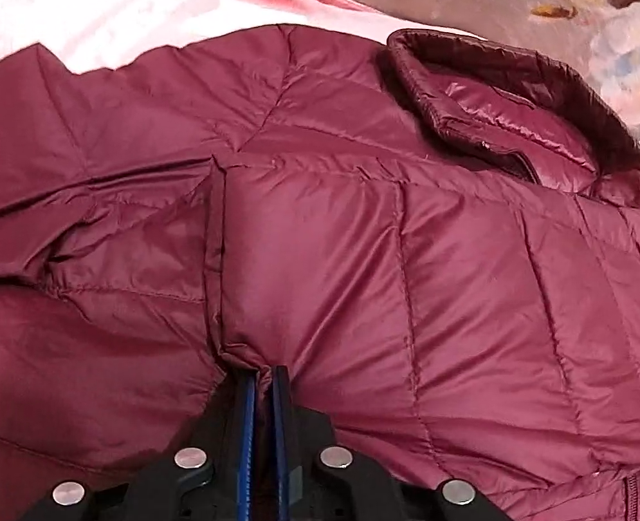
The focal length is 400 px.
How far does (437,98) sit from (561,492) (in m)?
0.21

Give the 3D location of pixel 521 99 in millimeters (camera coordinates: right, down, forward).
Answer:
(173, -134, 282)

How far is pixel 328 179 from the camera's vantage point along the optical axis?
0.478 ft

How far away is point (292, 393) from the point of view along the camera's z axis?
0.356 feet

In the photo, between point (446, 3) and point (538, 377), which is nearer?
point (538, 377)

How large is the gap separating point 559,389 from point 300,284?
0.352 feet

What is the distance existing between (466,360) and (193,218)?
10.6 centimetres

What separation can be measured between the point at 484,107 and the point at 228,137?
0.655 ft

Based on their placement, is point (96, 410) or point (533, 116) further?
point (533, 116)

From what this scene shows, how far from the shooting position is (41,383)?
3.49 inches

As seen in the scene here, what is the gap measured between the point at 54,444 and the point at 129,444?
2.2cm

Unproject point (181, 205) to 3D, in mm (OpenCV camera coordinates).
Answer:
(-52, -22, 143)

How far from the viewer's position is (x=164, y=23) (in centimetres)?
25.2

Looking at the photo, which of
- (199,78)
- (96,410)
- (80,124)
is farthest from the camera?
(199,78)

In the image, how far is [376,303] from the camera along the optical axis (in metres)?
0.12

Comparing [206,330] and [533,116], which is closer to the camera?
[206,330]

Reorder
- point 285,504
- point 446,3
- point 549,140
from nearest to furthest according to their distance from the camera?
1. point 285,504
2. point 549,140
3. point 446,3

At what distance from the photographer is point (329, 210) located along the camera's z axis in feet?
0.45

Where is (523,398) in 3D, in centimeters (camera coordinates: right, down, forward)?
(7.2, 4.6, 11.8)

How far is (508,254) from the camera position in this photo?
0.15 meters

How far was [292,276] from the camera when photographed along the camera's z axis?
121 millimetres

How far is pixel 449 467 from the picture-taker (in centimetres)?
10.1

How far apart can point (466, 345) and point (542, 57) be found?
0.874 feet
